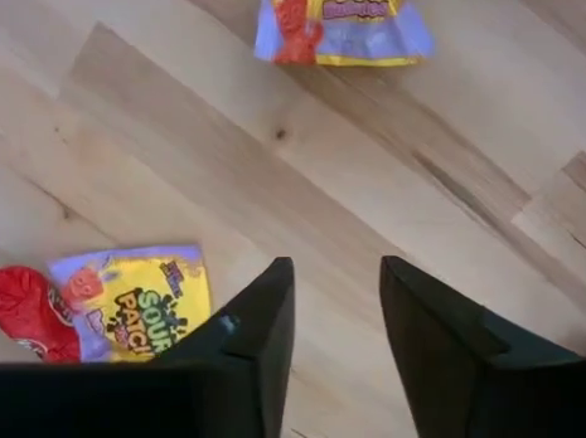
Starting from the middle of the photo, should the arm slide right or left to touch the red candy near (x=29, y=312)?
Left.
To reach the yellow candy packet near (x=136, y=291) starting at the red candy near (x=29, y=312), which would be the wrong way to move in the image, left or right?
Left.
